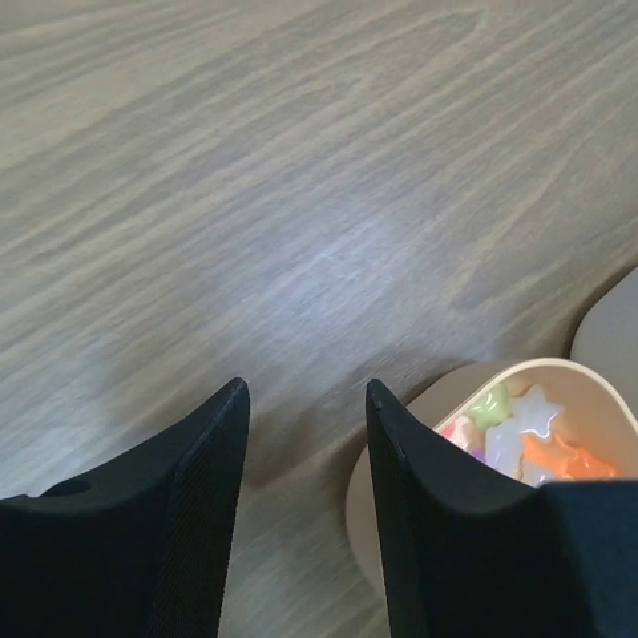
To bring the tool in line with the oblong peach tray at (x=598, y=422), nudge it right.
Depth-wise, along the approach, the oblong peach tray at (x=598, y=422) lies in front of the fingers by 12 mm.
